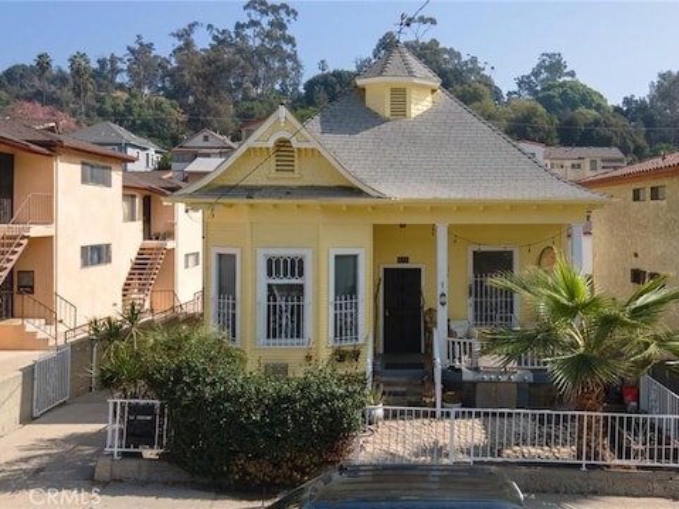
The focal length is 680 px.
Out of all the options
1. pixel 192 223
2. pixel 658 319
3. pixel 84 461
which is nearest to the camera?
pixel 658 319

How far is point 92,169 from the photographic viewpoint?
944 inches

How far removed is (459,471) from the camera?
665 cm

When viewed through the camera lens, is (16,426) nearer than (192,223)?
Yes

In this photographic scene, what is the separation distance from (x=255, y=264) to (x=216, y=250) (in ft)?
3.95

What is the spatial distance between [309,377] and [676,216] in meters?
12.0

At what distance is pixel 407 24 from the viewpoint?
54.2 feet

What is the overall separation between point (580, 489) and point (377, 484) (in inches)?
204

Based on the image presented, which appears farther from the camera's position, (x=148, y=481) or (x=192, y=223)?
(x=192, y=223)

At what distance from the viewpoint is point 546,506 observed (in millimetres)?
9622

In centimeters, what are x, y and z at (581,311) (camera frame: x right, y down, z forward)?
(362, 85, 995)

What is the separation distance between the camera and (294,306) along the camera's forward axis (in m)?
14.2

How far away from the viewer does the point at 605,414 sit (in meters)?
10.1

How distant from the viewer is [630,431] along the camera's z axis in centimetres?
1125

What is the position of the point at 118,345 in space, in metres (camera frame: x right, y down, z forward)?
(-3.82, 1.57, 12.09)

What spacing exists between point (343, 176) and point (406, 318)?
14.0 ft

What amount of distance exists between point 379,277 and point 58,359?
25.6 feet

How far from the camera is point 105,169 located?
81.3ft

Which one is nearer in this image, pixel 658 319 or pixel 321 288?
pixel 658 319

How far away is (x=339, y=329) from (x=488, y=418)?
3835mm

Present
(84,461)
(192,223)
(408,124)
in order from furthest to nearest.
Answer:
(192,223) → (408,124) → (84,461)

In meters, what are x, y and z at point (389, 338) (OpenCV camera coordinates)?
(1.21, 2.04, 16.52)

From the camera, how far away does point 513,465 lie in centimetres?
1038
